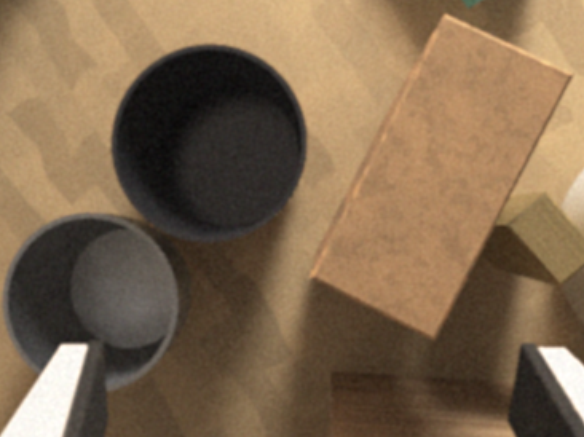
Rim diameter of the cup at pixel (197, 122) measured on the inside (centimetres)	5.5 cm
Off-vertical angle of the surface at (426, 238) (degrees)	90°
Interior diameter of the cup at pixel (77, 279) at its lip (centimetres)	5.2 cm
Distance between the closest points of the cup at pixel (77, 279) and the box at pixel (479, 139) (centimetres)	4.2 cm
